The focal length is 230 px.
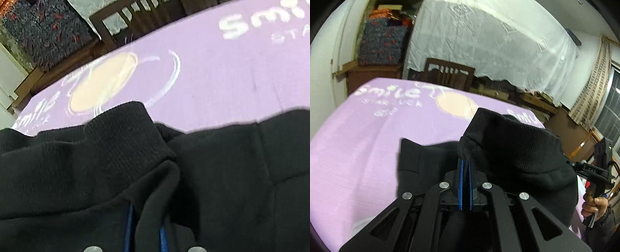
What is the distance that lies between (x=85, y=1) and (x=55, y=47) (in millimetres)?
513

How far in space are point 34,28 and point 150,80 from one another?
1.29 metres

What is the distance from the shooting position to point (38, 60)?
4.629 feet

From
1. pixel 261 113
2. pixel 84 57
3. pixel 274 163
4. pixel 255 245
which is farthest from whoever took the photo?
pixel 84 57

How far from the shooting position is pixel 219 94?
24.2 cm

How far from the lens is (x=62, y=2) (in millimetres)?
1107

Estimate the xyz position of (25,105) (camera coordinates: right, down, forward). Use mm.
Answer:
(-865, -157, 1387)

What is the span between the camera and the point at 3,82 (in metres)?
1.23

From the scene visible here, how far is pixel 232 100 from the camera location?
0.741ft

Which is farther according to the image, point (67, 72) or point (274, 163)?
point (67, 72)

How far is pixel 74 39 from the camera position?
1.26m

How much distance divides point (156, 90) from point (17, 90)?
4.371ft

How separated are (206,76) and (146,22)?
67.6 centimetres

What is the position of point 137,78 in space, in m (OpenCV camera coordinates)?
(-0.028, -0.077, 0.370)

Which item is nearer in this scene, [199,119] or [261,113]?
[261,113]

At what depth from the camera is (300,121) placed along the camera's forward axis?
0.14 meters

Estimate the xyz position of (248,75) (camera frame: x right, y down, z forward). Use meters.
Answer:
(0.103, -0.058, 0.240)

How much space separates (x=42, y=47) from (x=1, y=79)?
13.10 inches

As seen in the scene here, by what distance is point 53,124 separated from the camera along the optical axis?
42.5 centimetres

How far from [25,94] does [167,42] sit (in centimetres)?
127.6

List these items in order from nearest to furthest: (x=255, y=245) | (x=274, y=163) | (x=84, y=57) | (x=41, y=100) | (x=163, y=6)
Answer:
(x=255, y=245) → (x=274, y=163) → (x=41, y=100) → (x=163, y=6) → (x=84, y=57)

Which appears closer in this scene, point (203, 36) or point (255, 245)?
point (255, 245)

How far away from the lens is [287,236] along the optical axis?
9.9 cm
